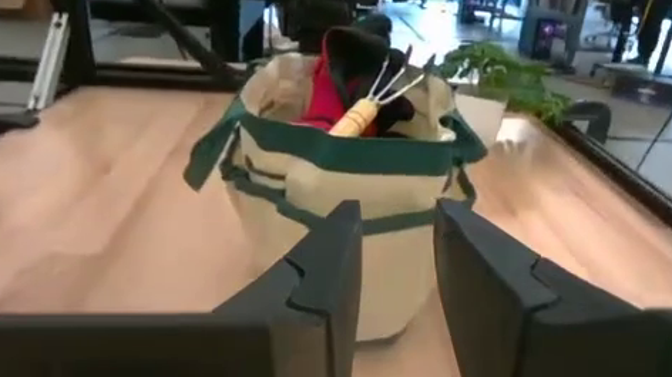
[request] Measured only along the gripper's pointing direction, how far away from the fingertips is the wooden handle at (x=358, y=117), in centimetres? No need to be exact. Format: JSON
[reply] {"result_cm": 21}
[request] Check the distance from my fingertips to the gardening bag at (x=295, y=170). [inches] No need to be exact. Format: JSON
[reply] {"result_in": 6}
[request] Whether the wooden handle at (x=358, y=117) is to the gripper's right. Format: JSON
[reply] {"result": false}
